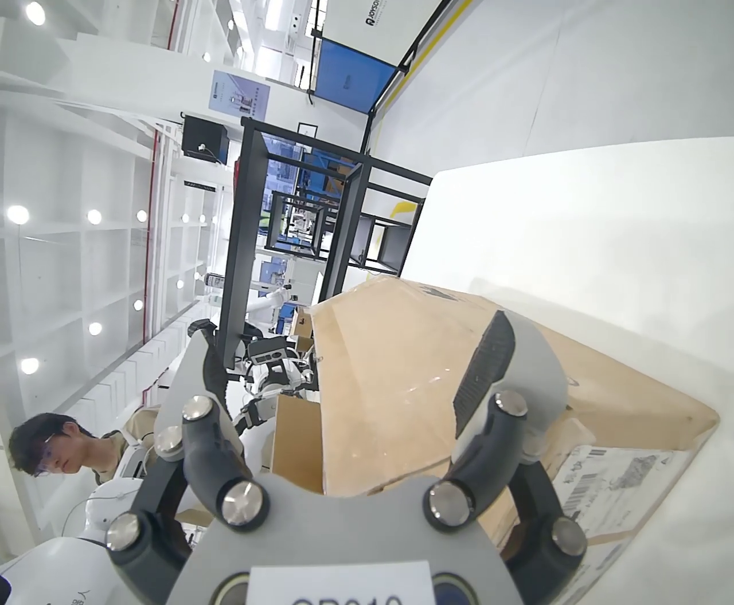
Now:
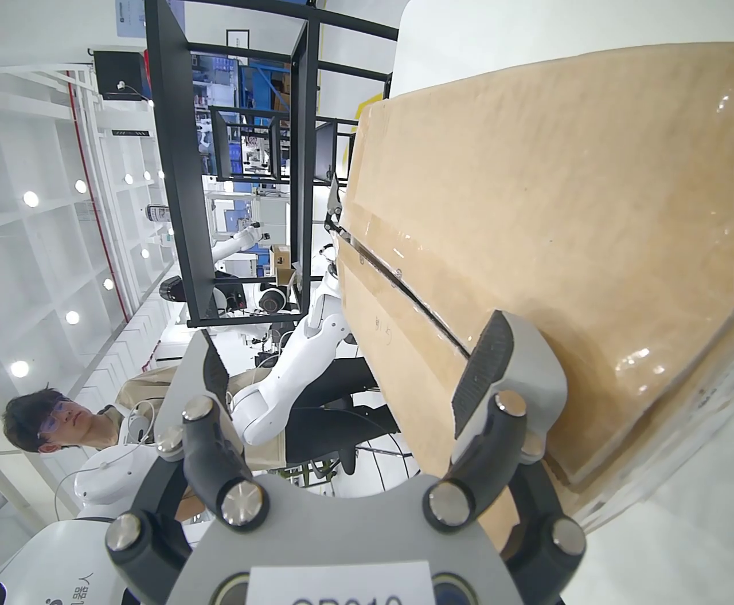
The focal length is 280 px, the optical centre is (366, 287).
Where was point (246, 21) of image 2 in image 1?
[317, 120]
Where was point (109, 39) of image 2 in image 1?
[201, 109]
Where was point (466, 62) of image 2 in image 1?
[472, 232]
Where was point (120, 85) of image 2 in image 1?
[201, 147]
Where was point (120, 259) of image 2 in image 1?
[156, 285]
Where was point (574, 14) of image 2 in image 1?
[544, 236]
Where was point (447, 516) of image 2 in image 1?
on the gripper
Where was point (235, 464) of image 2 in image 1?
on the gripper
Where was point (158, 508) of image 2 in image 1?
on the gripper
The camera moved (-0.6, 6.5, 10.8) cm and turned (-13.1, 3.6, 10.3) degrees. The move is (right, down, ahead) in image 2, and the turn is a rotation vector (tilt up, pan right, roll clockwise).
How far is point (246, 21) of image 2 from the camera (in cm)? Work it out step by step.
Same point in image 1: (317, 120)
Lens distortion: too large to triangulate
Estimated depth ≈ 244.7 cm
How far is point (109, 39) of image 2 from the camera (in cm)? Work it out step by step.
Same point in image 1: (201, 109)
Lens distortion: too large to triangulate
Estimated depth ≈ 218.2 cm
